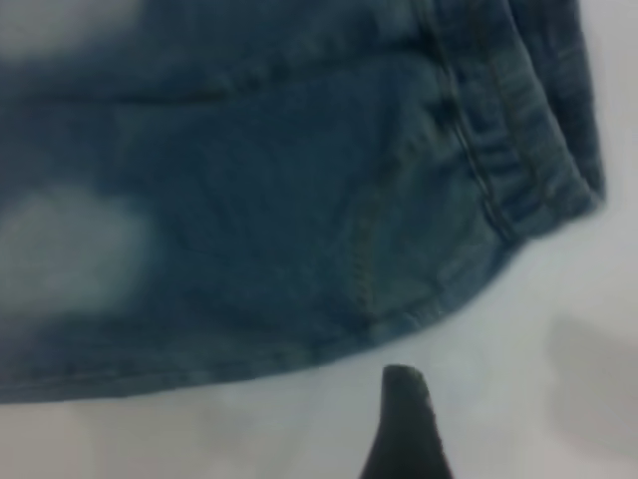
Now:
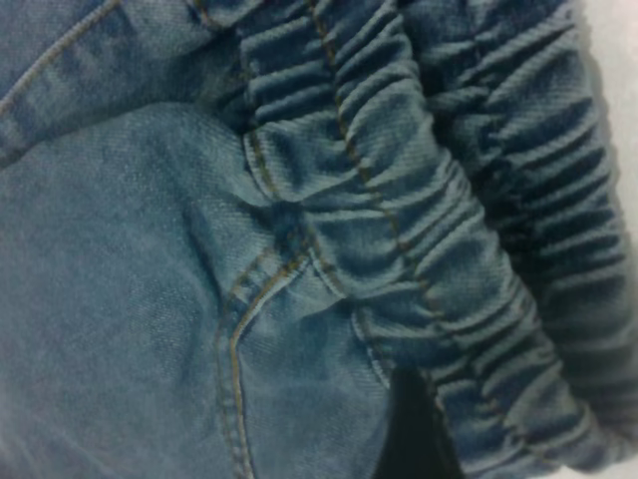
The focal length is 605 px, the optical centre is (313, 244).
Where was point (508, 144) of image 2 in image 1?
[547, 70]
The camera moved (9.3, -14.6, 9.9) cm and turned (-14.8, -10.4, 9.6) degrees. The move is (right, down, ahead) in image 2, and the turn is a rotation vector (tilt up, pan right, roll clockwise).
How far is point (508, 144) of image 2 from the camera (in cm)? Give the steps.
In image 1: (547, 70)
Lens distortion: small
Without the rotation = (547, 70) rotated by (14.8, 10.4, -9.6) degrees = (672, -204)
Parallax in y = -204 - 144 = -348 px
Pixels from centre = -204 - 244 = -448 px
Depth = (focal length * move down - pixels from centre * move ahead) / parallax = (605 * (-14.6) - (-448) * 9.9) / (-348) = (-8833 - (-4435.2)) / (-348) = -4397.8 / (-348) = 12.6 cm
